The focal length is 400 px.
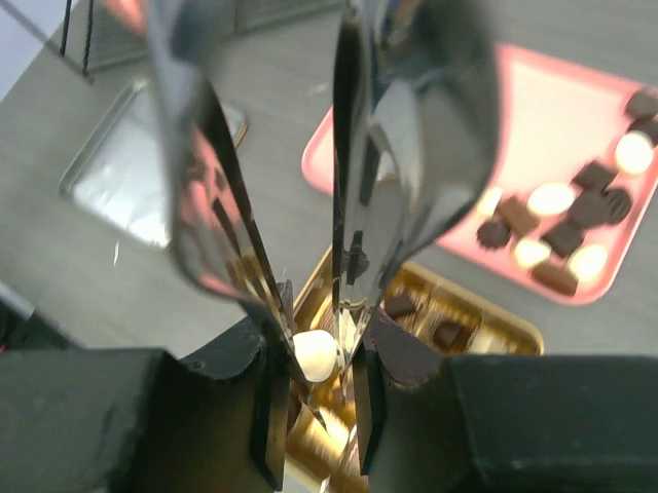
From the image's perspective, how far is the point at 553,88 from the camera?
394 mm

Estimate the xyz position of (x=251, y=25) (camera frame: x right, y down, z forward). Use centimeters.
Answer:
(-9.9, -27.6, 49.8)

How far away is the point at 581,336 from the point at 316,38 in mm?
419

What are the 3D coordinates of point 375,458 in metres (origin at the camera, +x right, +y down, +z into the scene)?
(0.009, 0.042, 0.079)

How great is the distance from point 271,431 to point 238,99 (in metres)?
0.452

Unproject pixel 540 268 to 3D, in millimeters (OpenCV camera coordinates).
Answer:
(177, 19, 339)

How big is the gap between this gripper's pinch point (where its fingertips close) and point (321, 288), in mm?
217

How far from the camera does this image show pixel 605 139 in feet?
1.213

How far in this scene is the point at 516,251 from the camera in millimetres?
350

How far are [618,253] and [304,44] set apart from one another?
1.292 ft

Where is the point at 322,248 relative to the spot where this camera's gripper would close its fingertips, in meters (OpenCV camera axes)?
(-0.005, -0.016, 0.249)

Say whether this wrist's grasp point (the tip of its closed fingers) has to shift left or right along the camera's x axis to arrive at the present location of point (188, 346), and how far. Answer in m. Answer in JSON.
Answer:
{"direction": "left", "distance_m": 0.138}

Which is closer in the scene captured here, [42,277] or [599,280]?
[599,280]

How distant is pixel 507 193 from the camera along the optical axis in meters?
0.375

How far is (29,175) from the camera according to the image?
20.07 inches

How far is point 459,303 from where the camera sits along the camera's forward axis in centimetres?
31.9

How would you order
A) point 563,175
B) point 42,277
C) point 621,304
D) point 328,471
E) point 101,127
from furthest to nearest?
point 101,127 > point 42,277 > point 563,175 > point 621,304 > point 328,471

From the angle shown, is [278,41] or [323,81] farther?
[278,41]

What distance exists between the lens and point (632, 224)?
0.338 metres

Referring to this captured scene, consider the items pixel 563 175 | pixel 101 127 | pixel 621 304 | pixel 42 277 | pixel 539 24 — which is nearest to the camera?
pixel 621 304

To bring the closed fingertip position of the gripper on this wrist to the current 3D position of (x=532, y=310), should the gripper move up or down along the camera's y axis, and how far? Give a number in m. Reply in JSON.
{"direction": "down", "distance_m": 0.038}

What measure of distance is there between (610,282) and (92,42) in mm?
677

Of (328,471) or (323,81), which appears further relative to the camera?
(323,81)

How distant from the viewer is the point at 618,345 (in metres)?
0.322

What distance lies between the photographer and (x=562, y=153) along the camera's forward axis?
37.4 cm

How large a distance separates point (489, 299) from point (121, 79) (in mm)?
521

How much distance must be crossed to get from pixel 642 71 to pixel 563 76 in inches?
2.75
